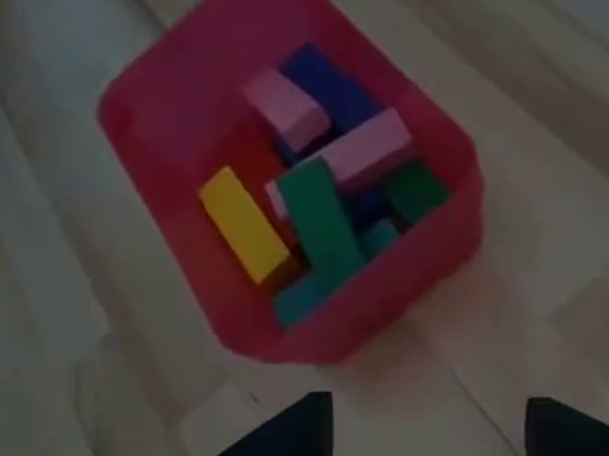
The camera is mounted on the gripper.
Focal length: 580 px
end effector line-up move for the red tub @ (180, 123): 13 cm to the left; 4 cm up
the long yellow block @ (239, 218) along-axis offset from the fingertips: 21 cm
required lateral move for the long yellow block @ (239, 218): left
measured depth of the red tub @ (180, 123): 33 cm
